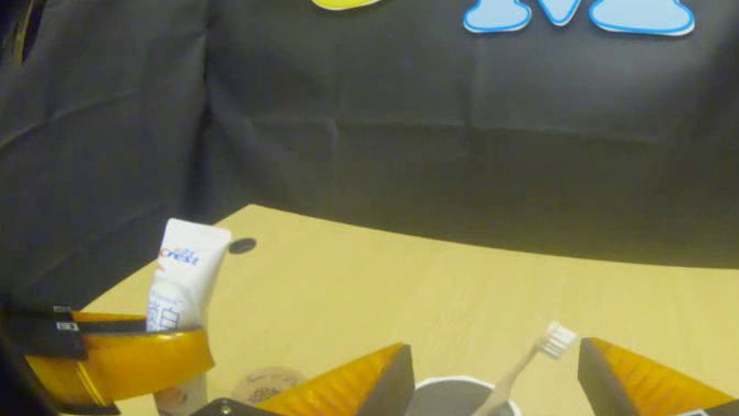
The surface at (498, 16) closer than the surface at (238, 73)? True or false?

True.

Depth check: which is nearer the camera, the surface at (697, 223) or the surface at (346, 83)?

The surface at (697, 223).

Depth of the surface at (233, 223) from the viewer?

0.707m.

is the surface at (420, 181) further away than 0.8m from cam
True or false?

False.

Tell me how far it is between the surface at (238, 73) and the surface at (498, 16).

0.708m.

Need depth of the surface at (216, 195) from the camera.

1.111m.

